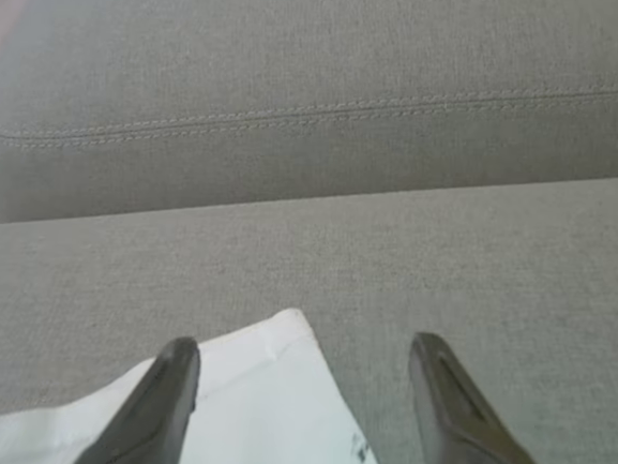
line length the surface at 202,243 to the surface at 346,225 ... 2.6 in
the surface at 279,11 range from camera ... 15.1 in
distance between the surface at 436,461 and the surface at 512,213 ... 7.0 in
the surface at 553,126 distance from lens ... 13.5 in
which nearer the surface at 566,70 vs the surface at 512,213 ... the surface at 512,213
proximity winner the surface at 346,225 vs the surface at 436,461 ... the surface at 436,461
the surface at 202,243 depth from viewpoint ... 9.7 in
